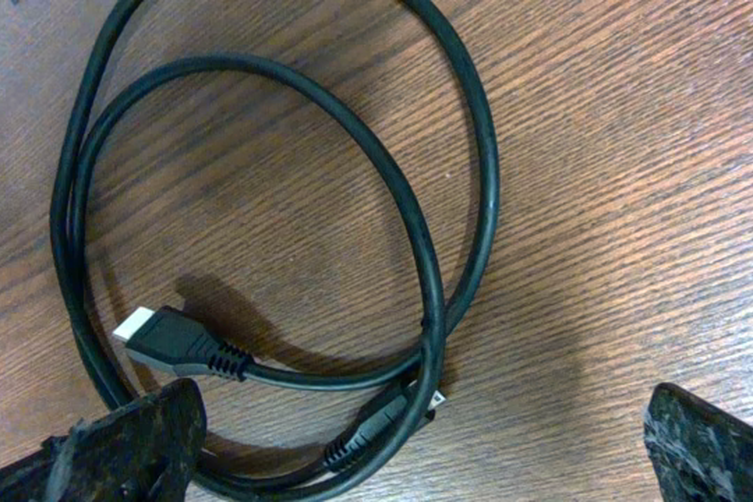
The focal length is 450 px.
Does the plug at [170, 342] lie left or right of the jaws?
The answer is left.
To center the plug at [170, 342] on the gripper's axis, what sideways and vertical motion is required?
Shift 92mm to the left and 26mm down.
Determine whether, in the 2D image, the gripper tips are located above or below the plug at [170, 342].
The gripper tips appear below the plug at [170, 342] in the 2D image.
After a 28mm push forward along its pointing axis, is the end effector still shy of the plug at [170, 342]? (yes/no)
yes
